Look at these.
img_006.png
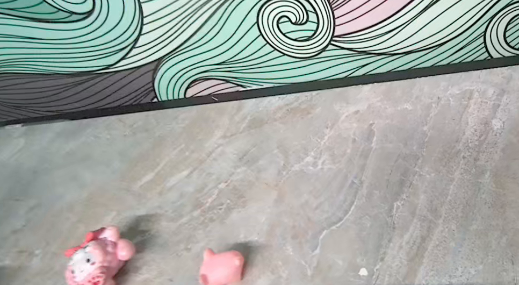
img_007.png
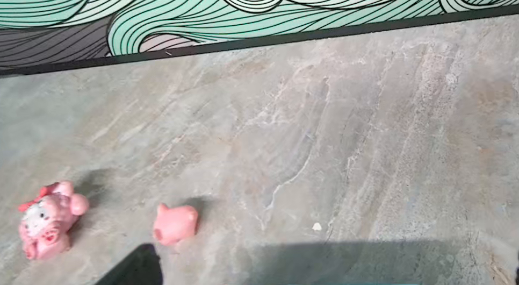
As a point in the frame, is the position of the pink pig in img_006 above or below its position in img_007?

below

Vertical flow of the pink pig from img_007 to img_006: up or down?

down

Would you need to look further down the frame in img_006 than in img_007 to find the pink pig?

yes

